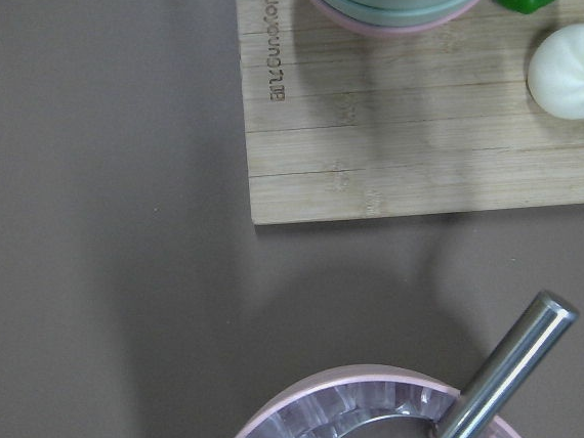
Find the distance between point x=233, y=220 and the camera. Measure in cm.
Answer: Approx. 34.5 cm.
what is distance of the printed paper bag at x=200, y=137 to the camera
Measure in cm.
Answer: Not in the image.
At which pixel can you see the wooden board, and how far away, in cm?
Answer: x=413, y=145, 32.6 cm
